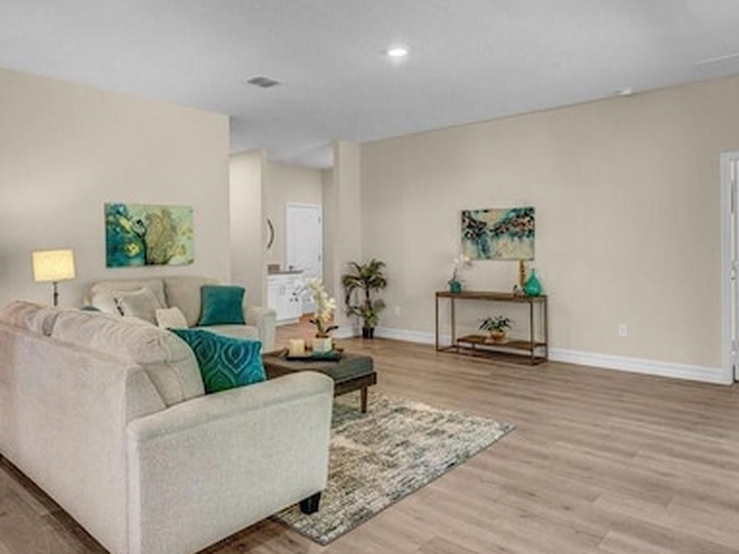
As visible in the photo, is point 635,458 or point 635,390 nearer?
point 635,458

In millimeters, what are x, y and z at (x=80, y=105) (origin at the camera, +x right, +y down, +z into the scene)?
(-2530, -1499, 4670)

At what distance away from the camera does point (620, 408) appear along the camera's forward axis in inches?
172

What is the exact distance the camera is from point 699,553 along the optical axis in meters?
2.39

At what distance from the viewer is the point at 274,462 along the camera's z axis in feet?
7.72

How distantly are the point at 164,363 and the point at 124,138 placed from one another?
11.9 ft

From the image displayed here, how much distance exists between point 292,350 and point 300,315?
5237mm

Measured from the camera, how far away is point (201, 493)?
2.08 metres

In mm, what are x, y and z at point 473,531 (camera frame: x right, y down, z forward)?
(443, 1097, 2510)

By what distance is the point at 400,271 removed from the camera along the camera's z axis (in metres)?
7.35

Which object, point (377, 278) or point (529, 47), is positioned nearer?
point (529, 47)

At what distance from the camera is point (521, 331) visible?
6337mm

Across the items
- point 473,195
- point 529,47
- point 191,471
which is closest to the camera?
point 191,471

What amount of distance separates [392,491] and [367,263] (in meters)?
4.98

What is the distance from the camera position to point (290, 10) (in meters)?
3.29

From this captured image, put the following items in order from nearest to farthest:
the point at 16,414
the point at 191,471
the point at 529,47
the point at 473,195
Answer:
the point at 191,471 < the point at 16,414 < the point at 529,47 < the point at 473,195

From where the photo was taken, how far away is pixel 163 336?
7.07 ft

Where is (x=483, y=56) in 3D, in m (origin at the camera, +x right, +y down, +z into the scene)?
(0.85, -1.66, 4.18)

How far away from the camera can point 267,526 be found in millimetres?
2528

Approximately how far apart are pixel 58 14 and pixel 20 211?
1778mm

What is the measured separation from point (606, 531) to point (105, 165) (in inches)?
182

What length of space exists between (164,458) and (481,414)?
2.69 m

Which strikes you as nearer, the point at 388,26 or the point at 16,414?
the point at 16,414
